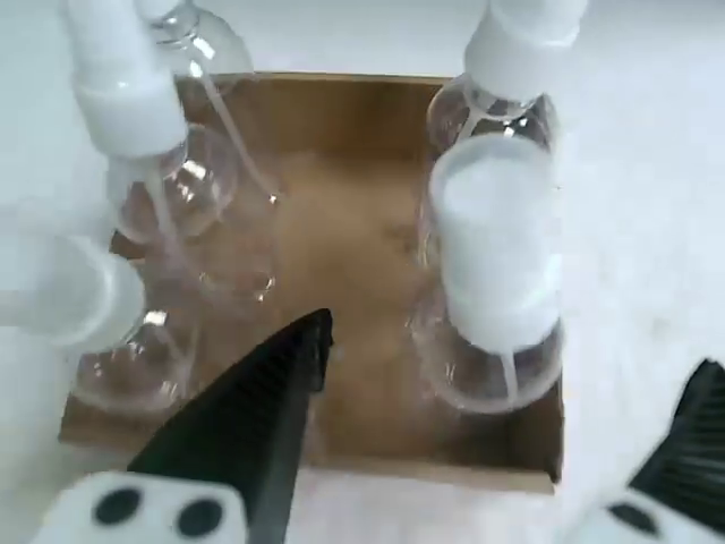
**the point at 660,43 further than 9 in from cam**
yes

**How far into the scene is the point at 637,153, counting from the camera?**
Seen from the camera, the point at 637,153 lies at a depth of 26.6 cm.

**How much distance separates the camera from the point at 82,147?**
The depth of the point at 82,147 is 28.0 cm.

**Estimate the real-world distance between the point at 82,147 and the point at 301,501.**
The point at 82,147 and the point at 301,501 are 22.1 cm apart.

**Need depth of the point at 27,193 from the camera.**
The camera sees the point at 27,193 at a depth of 26.8 cm.

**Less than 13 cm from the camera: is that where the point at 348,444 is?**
no

